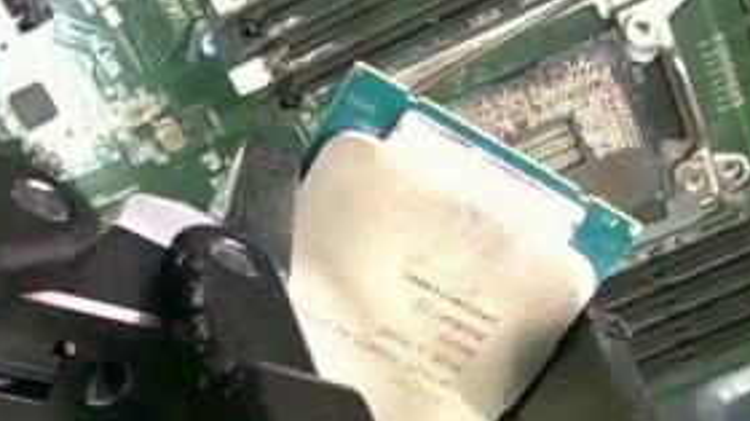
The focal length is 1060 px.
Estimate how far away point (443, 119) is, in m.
0.137
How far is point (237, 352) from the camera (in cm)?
9.5
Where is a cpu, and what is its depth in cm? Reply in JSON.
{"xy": [435, 309], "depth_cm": 14.6}
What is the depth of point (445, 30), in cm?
28.3
